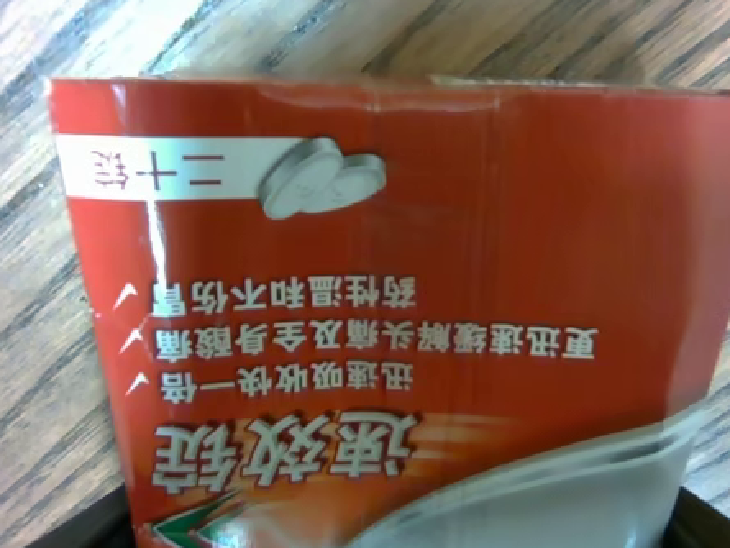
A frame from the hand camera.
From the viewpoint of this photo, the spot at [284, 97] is 5 centimeters away.
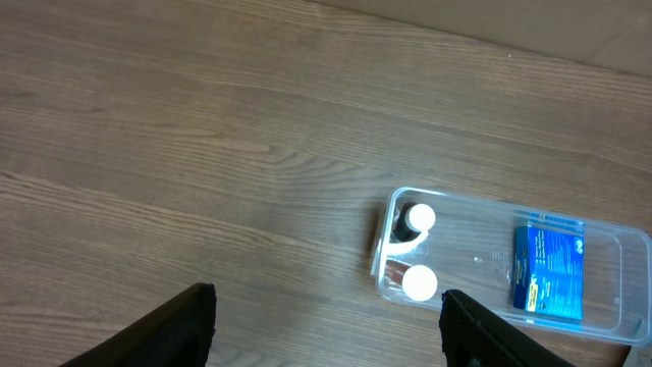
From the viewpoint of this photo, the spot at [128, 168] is 48 centimeters away.
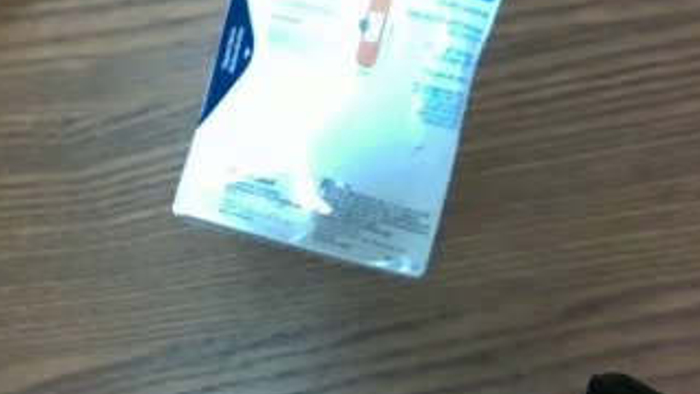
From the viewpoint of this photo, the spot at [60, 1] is 24 centimeters away.
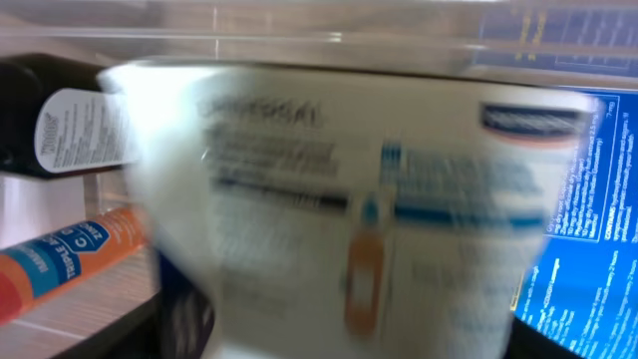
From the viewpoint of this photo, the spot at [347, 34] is 16 centimeters away.
